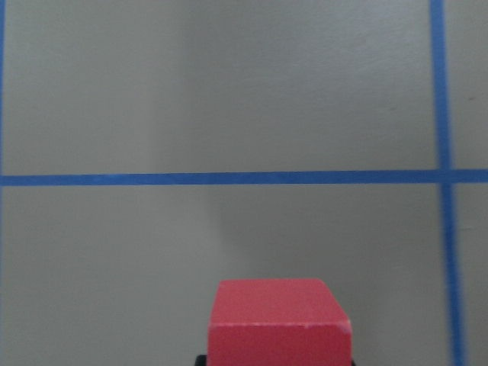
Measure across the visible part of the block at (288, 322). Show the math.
Physical size: about 4.9 cm
Edge pixels: (210, 322), (349, 322)
Size in pixels = 349 - 210 = 139 px
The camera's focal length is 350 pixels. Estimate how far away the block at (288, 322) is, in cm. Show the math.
Distance = focal length * physical size / size in pixels = 350 * 4.9 / 139 = 12.3 cm
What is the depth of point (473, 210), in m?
0.254
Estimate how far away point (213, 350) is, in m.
0.121
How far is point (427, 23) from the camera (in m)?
0.266
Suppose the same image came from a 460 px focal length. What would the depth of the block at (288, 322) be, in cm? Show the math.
Distance = focal length * physical size / size in pixels = 460 * 4.9 / 139 = 16.2 cm
